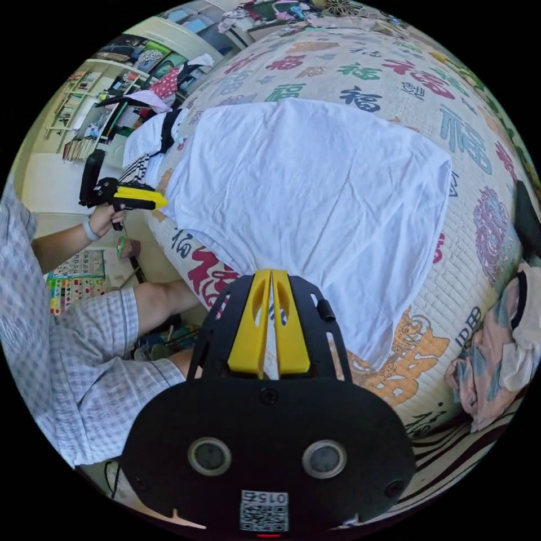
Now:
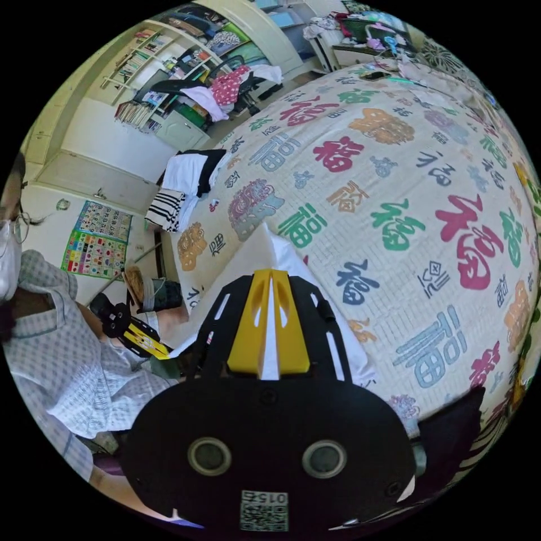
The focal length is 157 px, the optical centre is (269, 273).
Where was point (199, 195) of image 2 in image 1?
[163, 152]
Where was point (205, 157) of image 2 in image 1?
[164, 113]
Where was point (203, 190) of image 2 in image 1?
[166, 145]
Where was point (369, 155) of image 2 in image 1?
[314, 55]
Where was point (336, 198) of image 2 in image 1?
[304, 74]
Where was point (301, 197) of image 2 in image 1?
[272, 85]
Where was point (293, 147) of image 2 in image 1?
[248, 73]
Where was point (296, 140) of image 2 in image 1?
[248, 70]
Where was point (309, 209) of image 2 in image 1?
[284, 85]
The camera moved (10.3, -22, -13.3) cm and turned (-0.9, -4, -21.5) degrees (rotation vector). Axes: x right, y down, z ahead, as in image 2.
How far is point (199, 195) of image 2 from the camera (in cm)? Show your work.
Same point in image 1: (163, 152)
Lens distortion: too large to triangulate
Estimated depth ≈ 48.9 cm
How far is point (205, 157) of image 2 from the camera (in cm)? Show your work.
Same point in image 1: (164, 113)
Lens distortion: too large to triangulate
Estimated depth ≈ 40.9 cm
